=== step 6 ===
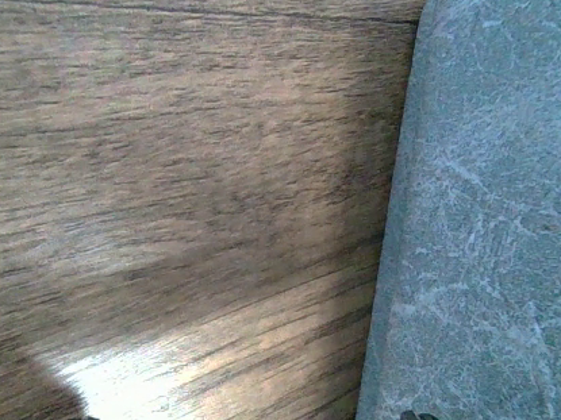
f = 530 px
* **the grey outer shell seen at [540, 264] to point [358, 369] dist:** 6 cm
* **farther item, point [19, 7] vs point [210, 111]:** point [210, 111]
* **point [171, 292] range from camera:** 10 cm
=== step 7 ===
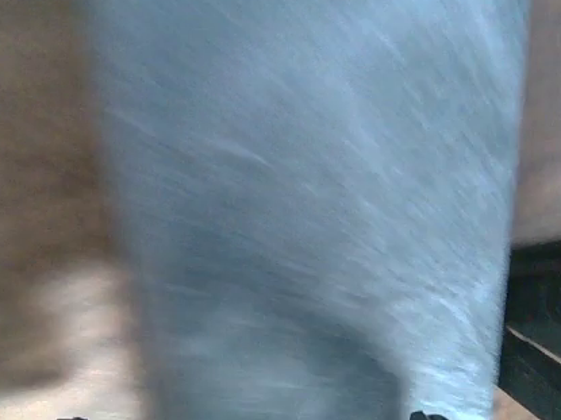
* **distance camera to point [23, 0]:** 9 cm
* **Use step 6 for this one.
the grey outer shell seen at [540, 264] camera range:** 9 cm
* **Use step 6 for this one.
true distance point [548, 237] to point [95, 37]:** 8 cm
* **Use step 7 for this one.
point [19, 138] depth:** 9 cm
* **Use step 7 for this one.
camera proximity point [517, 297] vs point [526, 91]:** point [517, 297]
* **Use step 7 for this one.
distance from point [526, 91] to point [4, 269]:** 13 cm
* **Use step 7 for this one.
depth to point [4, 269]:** 9 cm
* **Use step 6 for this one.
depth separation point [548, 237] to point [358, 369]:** 5 cm
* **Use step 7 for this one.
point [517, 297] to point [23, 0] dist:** 11 cm
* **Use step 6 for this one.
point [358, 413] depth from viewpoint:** 13 cm
